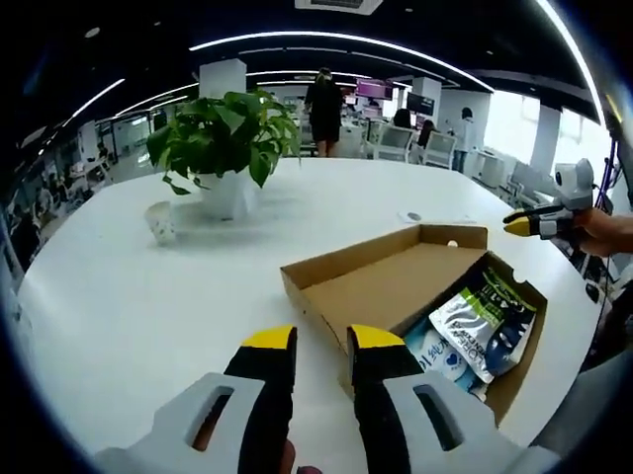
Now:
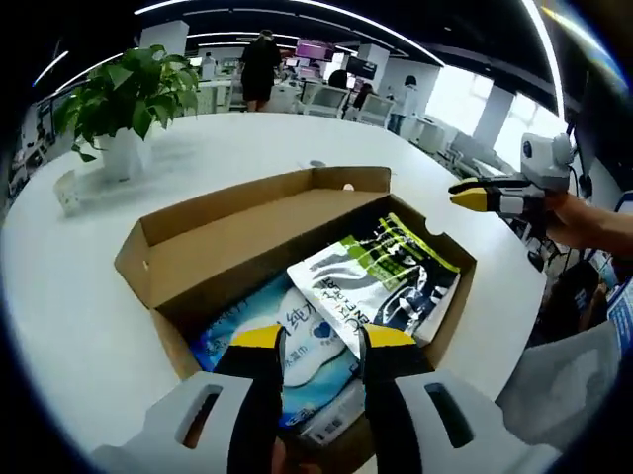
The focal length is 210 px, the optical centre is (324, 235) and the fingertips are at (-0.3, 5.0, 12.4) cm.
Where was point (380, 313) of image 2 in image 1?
[488, 345]
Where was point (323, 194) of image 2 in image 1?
[432, 249]
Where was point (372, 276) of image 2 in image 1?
[482, 318]
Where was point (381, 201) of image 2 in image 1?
[482, 258]
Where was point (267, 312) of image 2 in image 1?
[414, 348]
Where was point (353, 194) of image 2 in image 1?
[458, 250]
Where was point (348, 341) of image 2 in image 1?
[472, 365]
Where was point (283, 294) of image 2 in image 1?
[424, 334]
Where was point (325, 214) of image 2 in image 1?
[450, 273]
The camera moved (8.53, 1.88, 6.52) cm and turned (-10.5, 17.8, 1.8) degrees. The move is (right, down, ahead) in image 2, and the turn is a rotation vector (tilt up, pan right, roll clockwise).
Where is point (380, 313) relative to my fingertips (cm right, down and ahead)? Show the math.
Same point in image 1: (488, 345)
Lens distortion: too large to triangulate
Depth ≈ 16.5 cm
Right of the camera ≈ 4.8 cm
Down from the camera ≈ 6.7 cm
From the fingertips = (right, down, depth) - fingertips = (4.8, 6.7, 16.5) - (-0.3, 5.0, 12.4) = (5.1, 1.7, 4.1) cm
Is that point where the fingertips would close? no
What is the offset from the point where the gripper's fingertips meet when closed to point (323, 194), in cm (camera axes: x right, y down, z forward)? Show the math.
Same point in image 1: (432, 249)
Lens distortion: too large to triangulate
Depth ≈ 31.9 cm
Right of the camera ≈ -0.1 cm
Down from the camera ≈ -6.4 cm
From the fingertips = (right, down, depth) - fingertips = (-0.1, -6.4, 31.9) - (-0.3, 5.0, 12.4) = (0.2, -11.4, 19.5) cm
Is that point where the fingertips would close? no
